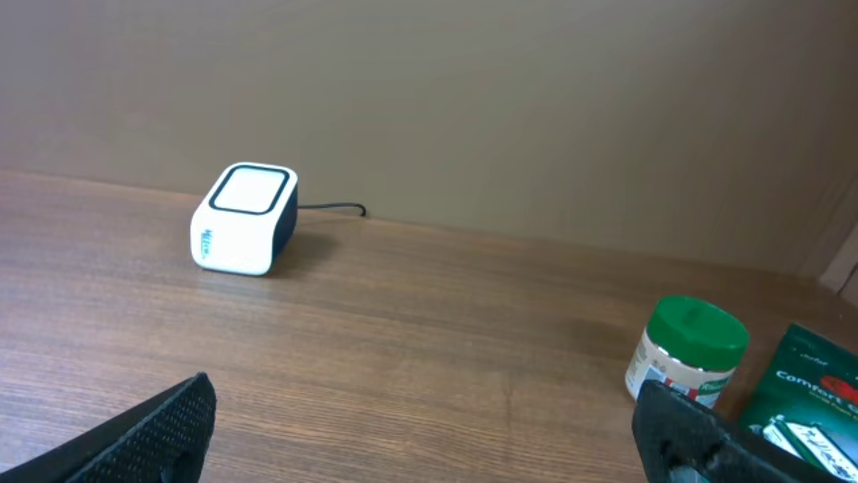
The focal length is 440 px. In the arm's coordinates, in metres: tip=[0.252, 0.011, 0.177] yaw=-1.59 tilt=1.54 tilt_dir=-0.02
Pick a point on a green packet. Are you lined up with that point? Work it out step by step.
Green packet: pixel (799, 413)
Where the gripper would land if lowered straight down: below the image
Gap right in the image ≈ 0.305 m
Gap up in the image ≈ 0.170 m
Image right, in the arm's axes = (cos(yaw), sin(yaw)) = (cos(-1.59), sin(-1.59)) = (-0.019, -1.000)
Image up, in the arm's axes = (-sin(yaw), cos(yaw)) = (1.000, -0.019)
Move = gap right · image right + gap up · image up = 0.305 · (-0.019, -1.000) + 0.170 · (1.000, -0.019) = (0.164, -0.308) m
Goal = tip + move = (0.252, 0.011) + (0.164, -0.308) = (0.416, -0.297) m
Length of the move = √(0.164² + (-0.308)²) = 0.349 m
Lined up (within 0.02 m)? 0.349 ≥ 0.02, so no
